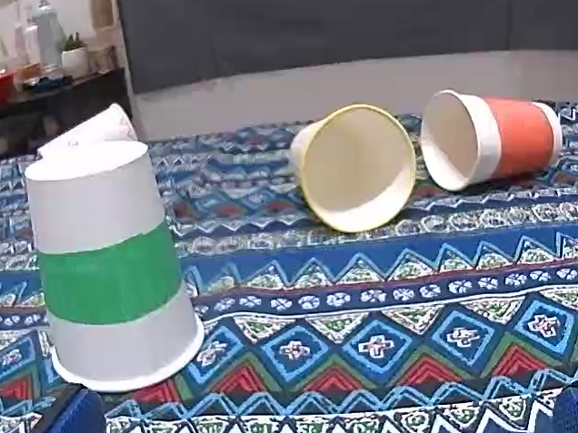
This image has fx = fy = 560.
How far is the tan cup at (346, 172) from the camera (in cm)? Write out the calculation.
Actual span ≈ 7.5 cm
Opposite edges: (303, 192), (412, 144)
Apparent span = √((412 - 303)² + (192 - 144)²) = 119 px
Distance = focal length × actual span / apparent span = 560 × 7.5 / 119 = 35.3 cm
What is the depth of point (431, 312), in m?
0.252
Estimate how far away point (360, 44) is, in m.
1.218
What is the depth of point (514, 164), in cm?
38.2
